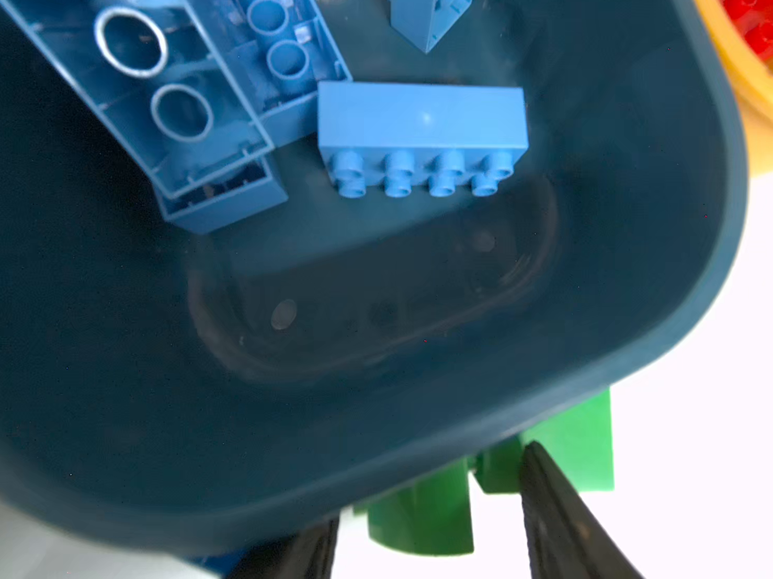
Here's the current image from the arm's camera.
**Estimate how far from the lens the dark teal plastic tub is. I need it in inches.**
4.7

**what depth is the light blue studded plastic brick at (443, 138) at
I need it in inches.**
4.1

**How big is the light blue studded plastic brick at (443, 138) along its longest side, in inches?**
2.5

